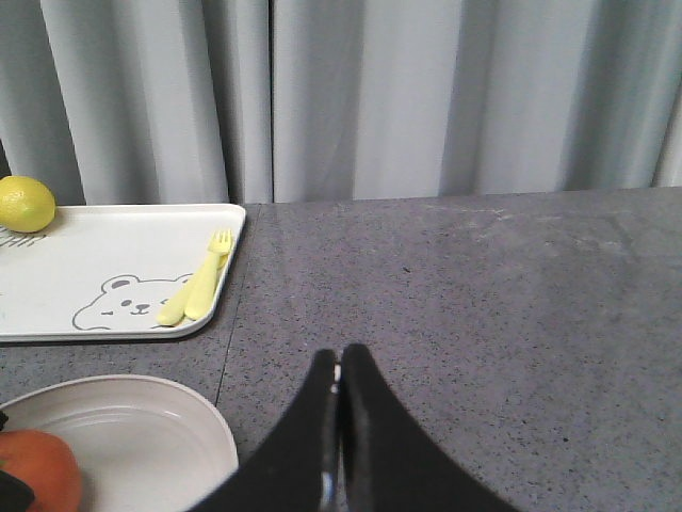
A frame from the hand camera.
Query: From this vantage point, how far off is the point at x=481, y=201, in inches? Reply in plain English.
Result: Its depth is about 27.9 inches.
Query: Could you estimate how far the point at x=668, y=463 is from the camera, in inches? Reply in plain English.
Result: 13.2 inches, roughly.
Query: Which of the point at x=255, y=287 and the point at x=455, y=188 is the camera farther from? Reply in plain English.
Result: The point at x=455, y=188, by depth.
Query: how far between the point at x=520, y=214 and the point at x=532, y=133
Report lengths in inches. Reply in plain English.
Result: Around 5.0 inches, point to point.
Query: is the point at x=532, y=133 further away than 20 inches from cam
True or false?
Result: true
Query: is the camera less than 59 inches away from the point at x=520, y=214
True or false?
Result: true
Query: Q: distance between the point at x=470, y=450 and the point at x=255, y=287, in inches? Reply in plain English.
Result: Approximately 10.3 inches.
